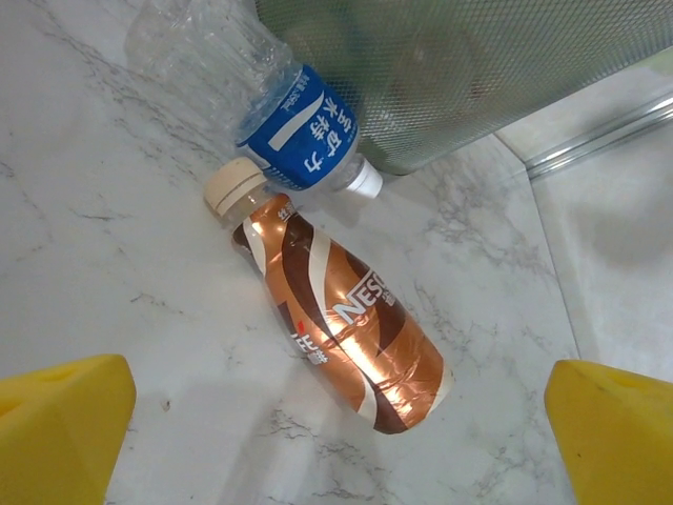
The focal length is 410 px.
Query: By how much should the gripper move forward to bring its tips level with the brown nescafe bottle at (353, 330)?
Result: approximately 3.4 in
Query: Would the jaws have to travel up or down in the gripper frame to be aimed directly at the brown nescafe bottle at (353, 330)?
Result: down
